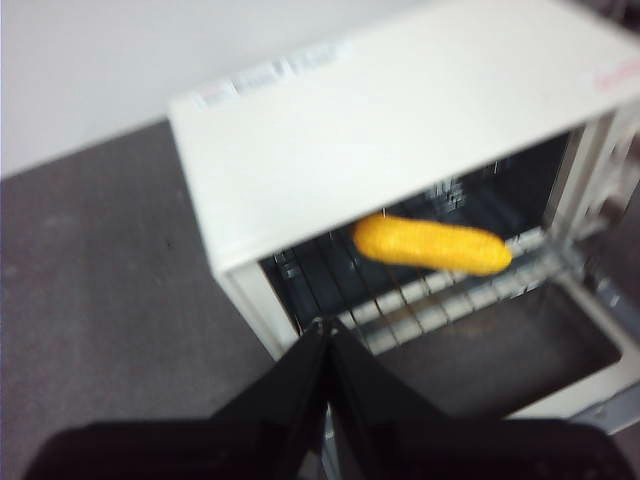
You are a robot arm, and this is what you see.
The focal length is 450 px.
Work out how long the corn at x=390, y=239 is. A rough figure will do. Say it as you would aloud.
Thirteen centimetres.
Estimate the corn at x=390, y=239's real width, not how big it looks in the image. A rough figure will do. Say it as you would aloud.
Four centimetres.
